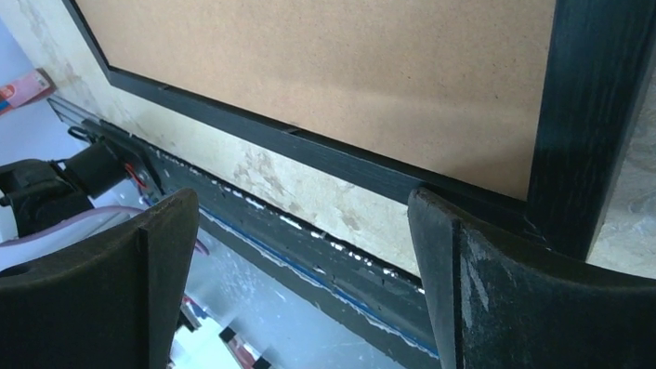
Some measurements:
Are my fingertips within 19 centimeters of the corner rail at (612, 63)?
yes
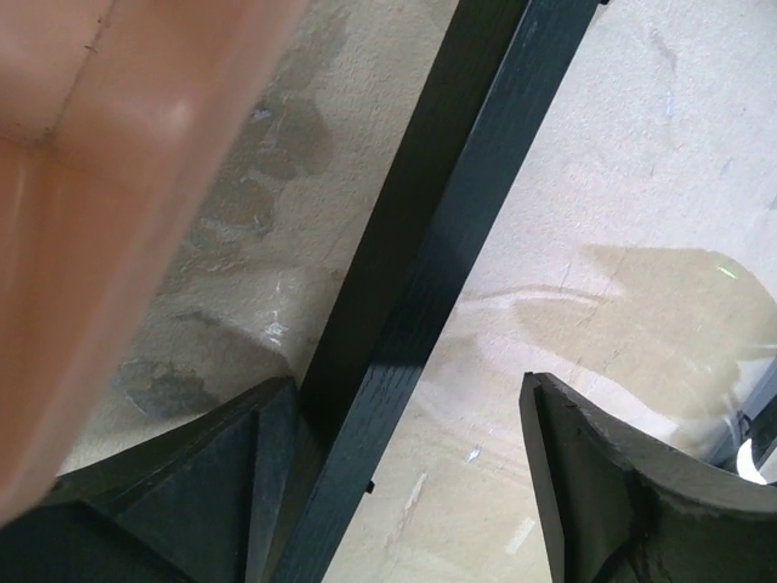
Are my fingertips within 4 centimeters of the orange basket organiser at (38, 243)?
no
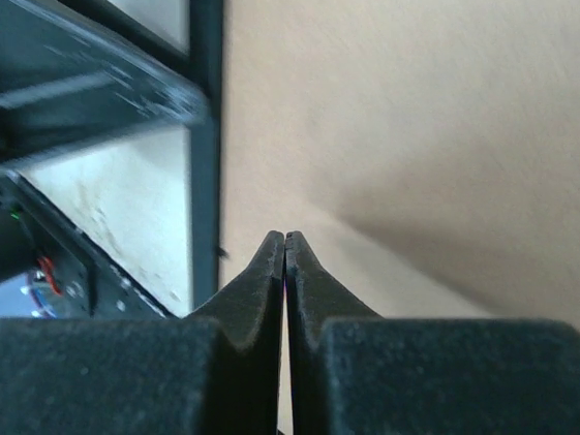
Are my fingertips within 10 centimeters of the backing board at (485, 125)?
yes
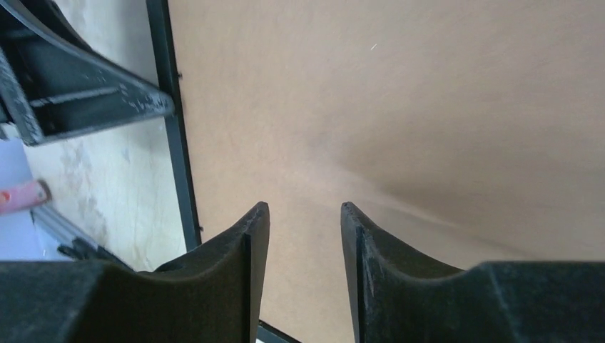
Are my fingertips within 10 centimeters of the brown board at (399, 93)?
yes
